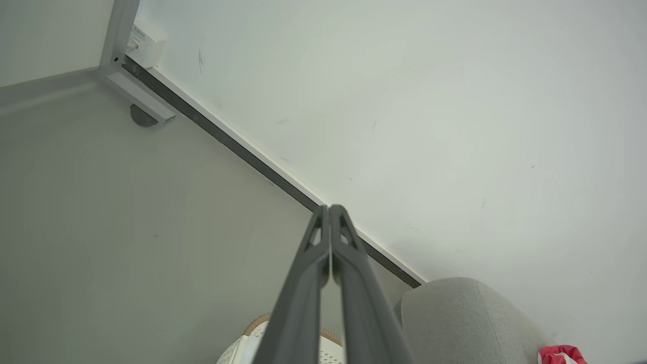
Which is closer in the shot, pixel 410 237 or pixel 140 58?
pixel 140 58

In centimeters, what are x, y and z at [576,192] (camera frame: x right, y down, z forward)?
(73.3, -0.1, 68.4)

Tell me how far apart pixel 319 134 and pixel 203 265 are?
45.2 cm

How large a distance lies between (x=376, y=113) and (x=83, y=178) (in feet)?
2.20

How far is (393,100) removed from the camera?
63.4 cm

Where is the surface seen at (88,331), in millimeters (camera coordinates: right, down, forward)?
(-365, 215, 357)

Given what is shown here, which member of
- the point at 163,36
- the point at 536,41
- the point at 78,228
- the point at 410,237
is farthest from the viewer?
the point at 410,237

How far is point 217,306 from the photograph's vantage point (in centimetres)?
49.8

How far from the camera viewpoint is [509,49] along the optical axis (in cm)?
53.1

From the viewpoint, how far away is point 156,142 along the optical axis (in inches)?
24.52

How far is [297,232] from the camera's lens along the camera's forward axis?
0.78 meters

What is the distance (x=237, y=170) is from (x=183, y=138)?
17.0 cm

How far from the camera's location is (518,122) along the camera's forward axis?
2.010 feet

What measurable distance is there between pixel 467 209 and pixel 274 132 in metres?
0.65

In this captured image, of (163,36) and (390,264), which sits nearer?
(163,36)

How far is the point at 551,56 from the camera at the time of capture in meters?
0.52

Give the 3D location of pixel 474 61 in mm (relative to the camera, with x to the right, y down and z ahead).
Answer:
(348, -305, 557)

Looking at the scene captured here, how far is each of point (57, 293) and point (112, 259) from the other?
0.287 feet

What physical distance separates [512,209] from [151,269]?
965 mm

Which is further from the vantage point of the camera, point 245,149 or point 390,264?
point 390,264

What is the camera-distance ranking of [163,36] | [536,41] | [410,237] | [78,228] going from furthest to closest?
[410,237] → [163,36] → [536,41] → [78,228]

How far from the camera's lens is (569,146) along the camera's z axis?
0.62m

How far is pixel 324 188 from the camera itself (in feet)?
2.69
